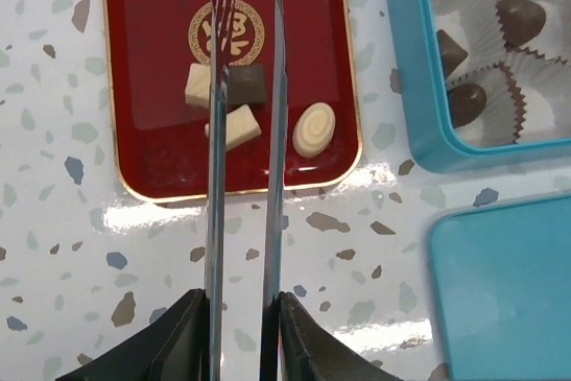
Determine whether the gripper is lined up with the red tray near (x=158, y=18) to a tolerance of 30mm. Reply YES or NO.
=> NO
Which way should the end effector shift to line up with the lid near (x=510, y=263), left or right?
=> right
Does aligning the hand with the dark chocolate near (x=522, y=16) involve moving right? Reply YES or NO.
=> YES
